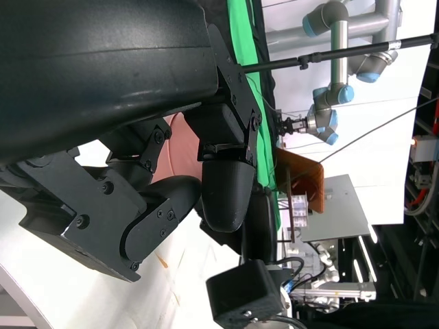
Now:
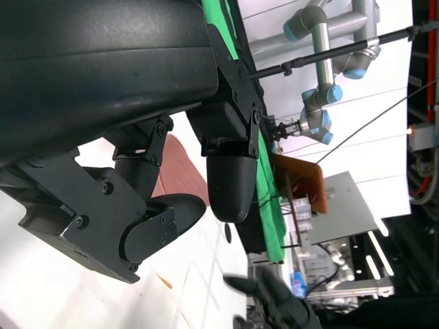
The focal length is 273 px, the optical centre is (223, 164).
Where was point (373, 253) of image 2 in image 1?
[360, 258]
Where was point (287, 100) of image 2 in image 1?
[297, 95]
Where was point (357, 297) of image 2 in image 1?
[339, 298]
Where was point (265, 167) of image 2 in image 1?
[267, 160]
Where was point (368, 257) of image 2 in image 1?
[354, 261]
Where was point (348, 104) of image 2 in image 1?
[358, 107]
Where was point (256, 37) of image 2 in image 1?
[274, 28]
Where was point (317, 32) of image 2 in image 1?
[337, 29]
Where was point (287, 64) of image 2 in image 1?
[304, 58]
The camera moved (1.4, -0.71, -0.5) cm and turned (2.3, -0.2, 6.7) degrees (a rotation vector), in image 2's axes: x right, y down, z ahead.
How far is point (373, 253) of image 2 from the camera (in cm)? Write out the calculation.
In image 1: (360, 258)
Lens distortion: small
With the camera's turn undone = (360, 258) rotated by (-2.3, 0.2, -6.7) degrees = (374, 254)
Shift in x = 374 - 373 = 1 px, too small to triangulate
Depth by eye: about 472.7 cm
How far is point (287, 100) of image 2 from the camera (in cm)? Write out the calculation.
In image 1: (297, 95)
Lens distortion: small
With the camera's turn undone = (297, 95) rotated by (-2.3, 0.2, -6.7) degrees = (289, 98)
Shift in x = 289 - 287 = 2 px, too small to triangulate
Depth by eye: about 210.8 cm
